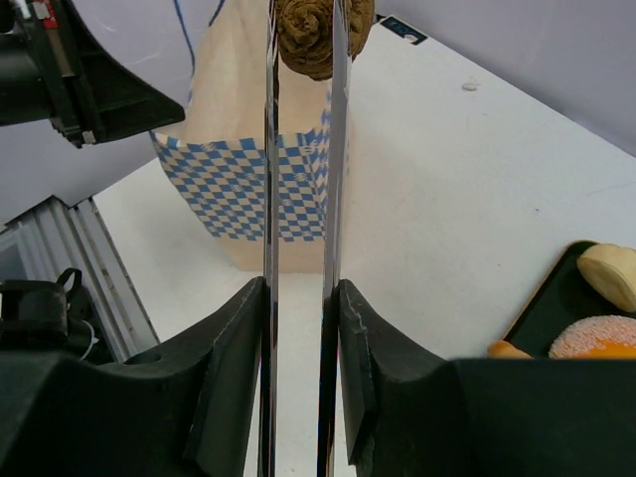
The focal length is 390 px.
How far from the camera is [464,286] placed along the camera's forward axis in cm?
50.7

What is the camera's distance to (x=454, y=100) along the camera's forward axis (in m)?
0.665

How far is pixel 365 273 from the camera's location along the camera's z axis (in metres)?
0.539

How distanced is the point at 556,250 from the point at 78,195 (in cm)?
80.3

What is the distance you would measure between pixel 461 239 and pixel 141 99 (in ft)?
1.393

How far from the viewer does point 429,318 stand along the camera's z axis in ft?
1.623

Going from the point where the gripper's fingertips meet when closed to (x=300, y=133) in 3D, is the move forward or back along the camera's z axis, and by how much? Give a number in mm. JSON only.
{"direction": "forward", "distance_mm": 161}

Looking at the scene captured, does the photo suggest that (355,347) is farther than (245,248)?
No

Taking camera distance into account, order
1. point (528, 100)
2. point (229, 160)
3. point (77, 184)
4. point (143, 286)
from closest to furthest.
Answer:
point (229, 160) → point (143, 286) → point (528, 100) → point (77, 184)

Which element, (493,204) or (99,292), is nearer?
(493,204)

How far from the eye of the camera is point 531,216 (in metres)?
0.539

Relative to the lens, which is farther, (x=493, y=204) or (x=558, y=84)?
(x=558, y=84)

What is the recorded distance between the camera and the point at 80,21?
0.873ft

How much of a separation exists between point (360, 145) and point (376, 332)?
591 millimetres

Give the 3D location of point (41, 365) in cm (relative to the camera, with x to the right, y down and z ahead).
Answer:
(-2.4, 1.1, 3.4)

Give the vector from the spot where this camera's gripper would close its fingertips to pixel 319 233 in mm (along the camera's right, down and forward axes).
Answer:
(8, -29, 296)

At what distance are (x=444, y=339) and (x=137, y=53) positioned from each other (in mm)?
630

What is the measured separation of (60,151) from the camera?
0.653 metres

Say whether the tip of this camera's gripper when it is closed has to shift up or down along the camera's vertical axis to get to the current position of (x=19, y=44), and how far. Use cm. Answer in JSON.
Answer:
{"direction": "up", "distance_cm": 14.7}

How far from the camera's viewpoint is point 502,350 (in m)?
0.409

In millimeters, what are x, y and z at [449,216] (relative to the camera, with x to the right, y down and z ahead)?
(189, -41, 560)

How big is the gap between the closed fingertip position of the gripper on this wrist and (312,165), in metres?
0.210

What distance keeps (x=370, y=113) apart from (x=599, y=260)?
16.47 inches

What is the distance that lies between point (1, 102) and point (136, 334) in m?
0.380

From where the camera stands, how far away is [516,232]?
0.531m

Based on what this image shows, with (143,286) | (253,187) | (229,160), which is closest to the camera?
(229,160)

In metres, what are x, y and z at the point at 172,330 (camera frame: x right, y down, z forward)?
(-0.205, 0.121, 0.545)
